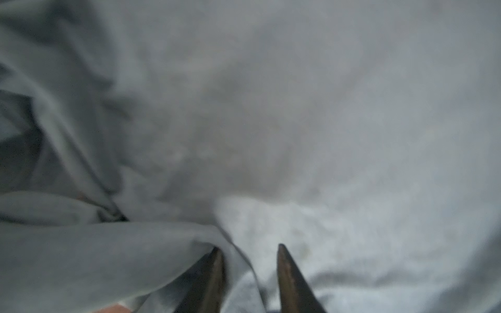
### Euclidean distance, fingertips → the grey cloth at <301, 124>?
79 millimetres

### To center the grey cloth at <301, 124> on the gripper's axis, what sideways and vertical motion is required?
right: 34 millimetres; up: 54 millimetres

